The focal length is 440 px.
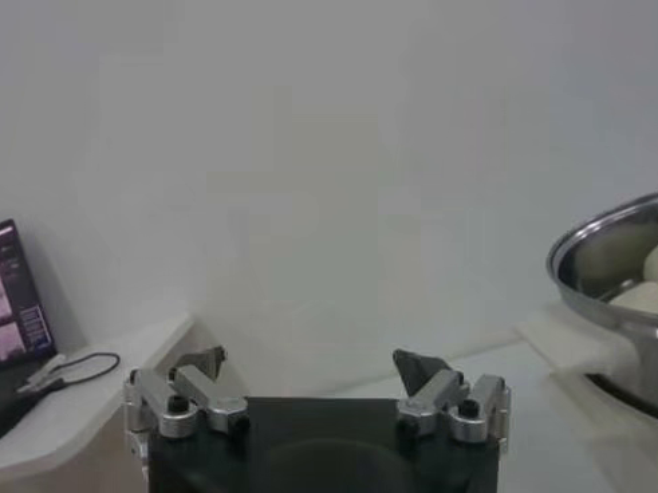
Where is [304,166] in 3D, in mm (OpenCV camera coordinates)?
(-38, -120, 668)

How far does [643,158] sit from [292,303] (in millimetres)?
529

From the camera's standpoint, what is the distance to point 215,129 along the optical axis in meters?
0.668

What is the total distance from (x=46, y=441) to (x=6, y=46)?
619 mm

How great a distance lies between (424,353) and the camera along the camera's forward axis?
71.2 cm

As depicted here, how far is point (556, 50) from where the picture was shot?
59.4 cm

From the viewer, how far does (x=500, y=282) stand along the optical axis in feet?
2.222

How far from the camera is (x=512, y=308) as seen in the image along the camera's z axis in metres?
0.684

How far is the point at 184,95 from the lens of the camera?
0.661 metres

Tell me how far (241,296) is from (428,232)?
0.314m

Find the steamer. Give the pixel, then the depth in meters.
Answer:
(635,268), 0.440 meters

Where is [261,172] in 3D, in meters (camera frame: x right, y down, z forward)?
(-0.105, -0.115, 0.676)

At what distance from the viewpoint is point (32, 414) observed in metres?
0.516

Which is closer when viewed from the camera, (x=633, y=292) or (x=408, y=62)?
(x=633, y=292)

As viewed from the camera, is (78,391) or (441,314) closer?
(78,391)

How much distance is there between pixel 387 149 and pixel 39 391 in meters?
0.588

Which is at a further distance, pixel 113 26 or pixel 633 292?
pixel 113 26

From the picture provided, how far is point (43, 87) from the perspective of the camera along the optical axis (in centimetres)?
67.5
